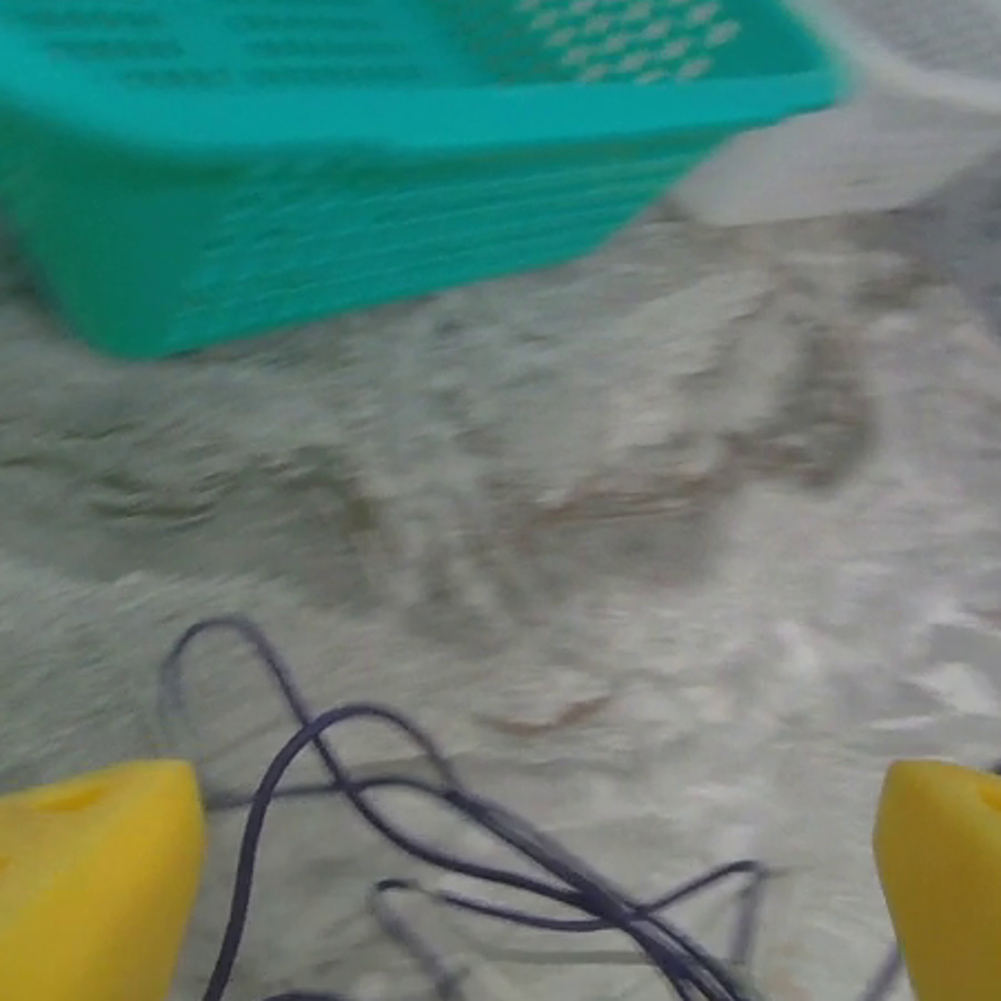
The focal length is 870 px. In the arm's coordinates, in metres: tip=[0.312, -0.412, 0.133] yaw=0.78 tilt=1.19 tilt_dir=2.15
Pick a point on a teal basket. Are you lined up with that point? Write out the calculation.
Teal basket: at (236, 143)
Where the gripper would land if it went straight down: (295, 982)
Offset right in the image ≈ -0.054 m
Offset up in the image ≈ 0.095 m
Image right, in the arm's axes = (cos(yaw), sin(yaw)) = (cos(0.78), sin(0.78)) = (0.711, 0.703)
Image up, in the arm's axes = (-sin(yaw), cos(yaw)) = (-0.703, 0.711)
Move = offset right × image right + offset up × image up = -0.054 × (0.711, 0.703) + 0.095 × (-0.703, 0.711) = (-0.105, 0.030) m
Goal = tip + move = (0.312, -0.412) + (-0.105, 0.030) = (0.207, -0.382) m
Length of the move = √((-0.105)² + 0.030²) = 0.109 m
Lined up (within 0.02 m)? 0.109 ≥ 0.02, so no
